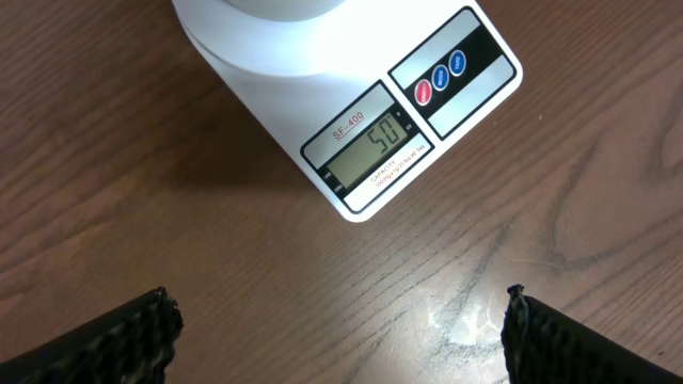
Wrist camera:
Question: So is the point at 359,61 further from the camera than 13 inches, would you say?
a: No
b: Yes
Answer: a

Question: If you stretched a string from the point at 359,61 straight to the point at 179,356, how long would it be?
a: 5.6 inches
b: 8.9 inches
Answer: b

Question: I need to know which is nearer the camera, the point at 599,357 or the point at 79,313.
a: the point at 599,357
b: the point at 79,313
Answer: a

